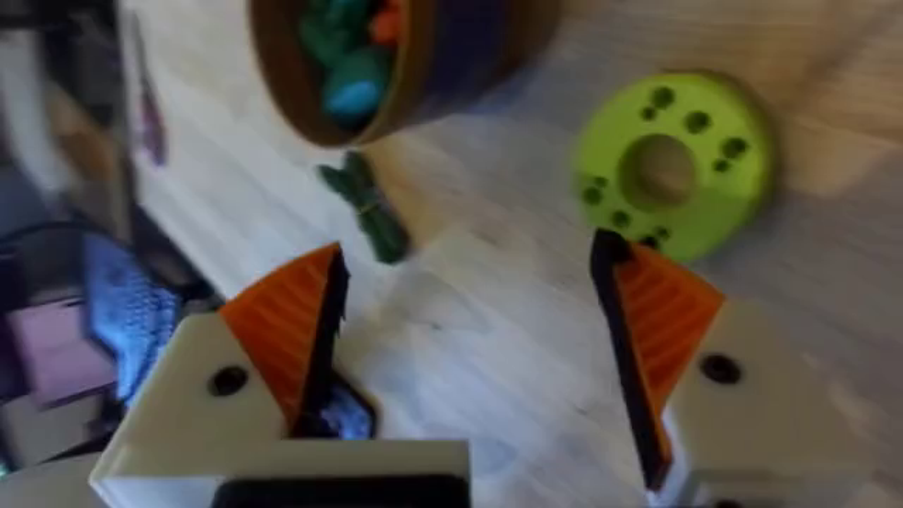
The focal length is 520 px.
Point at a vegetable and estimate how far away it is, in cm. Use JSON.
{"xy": [368, 212], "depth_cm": 42.4}
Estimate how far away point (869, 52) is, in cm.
20.5
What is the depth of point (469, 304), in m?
0.39
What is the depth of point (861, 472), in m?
0.12
